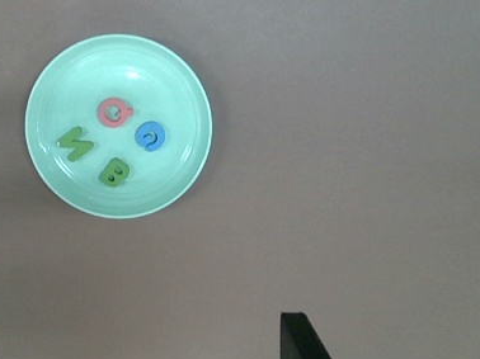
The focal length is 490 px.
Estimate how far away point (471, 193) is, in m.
0.568
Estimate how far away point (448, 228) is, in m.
0.576
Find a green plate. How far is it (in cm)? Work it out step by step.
Location: (118, 123)
Endpoints: (26, 126), (211, 126)
Span in the image = 211 − 26 = 185 px
Physical span ≈ 19.7 cm
Depth = focal length × physical span / span in the image = 490 × 19.7 / 185 = 52.2 cm
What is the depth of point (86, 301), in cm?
58.7
